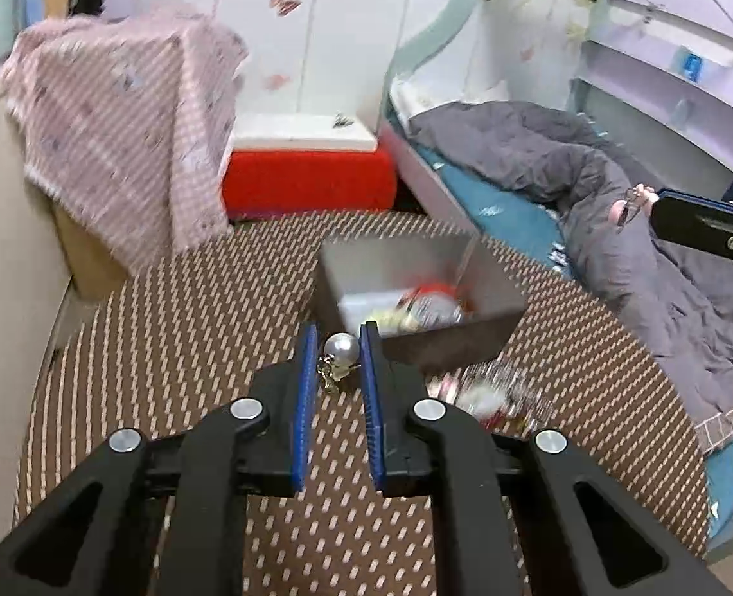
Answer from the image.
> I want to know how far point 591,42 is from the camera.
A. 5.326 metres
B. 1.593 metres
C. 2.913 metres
B
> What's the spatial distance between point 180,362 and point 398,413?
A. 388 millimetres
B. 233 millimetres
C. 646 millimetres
B
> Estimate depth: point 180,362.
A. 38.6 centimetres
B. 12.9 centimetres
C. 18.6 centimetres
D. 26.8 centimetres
D
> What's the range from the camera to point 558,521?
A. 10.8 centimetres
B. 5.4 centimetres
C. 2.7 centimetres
B
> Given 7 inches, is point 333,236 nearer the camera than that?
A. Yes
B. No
B
